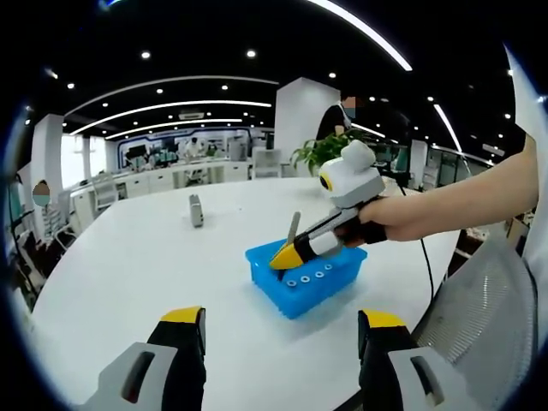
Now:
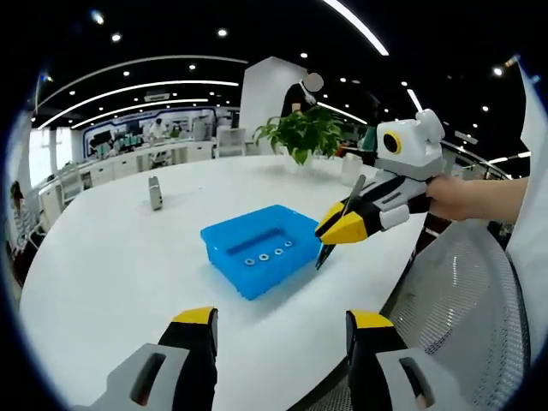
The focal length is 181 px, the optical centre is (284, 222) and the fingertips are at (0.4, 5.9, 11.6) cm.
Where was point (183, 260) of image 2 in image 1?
[225, 278]
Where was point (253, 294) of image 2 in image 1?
[294, 314]
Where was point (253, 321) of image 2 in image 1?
[293, 338]
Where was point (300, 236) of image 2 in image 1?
[339, 260]
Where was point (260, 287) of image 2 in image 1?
[301, 307]
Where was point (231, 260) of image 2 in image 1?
[274, 281]
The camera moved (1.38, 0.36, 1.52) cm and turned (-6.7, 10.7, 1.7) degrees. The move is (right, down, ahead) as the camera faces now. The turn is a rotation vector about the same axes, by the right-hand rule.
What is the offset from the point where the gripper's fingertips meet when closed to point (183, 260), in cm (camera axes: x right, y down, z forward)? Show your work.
Match in image 1: (225, 278)
Lens distortion: too large to triangulate
Depth by eye ≈ 25.5 cm
Right of the camera ≈ -16.2 cm
Down from the camera ≈ 6.1 cm
From the fingertips = (right, down, depth) − fingertips = (-16.2, 6.1, 25.5) − (0.4, 5.9, 11.6) = (-16.6, 0.2, 13.9) cm
Between the fingers? no
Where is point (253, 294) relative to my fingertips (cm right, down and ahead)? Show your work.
Match in image 1: (294, 314)
Lens distortion: too large to triangulate
Depth by eye ≈ 20.6 cm
Right of the camera ≈ -3.8 cm
Down from the camera ≈ 8.8 cm
From the fingertips = (right, down, depth) − fingertips = (-3.8, 8.8, 20.6) − (0.4, 5.9, 11.6) = (-4.2, 2.9, 9.0) cm
Between the fingers? no
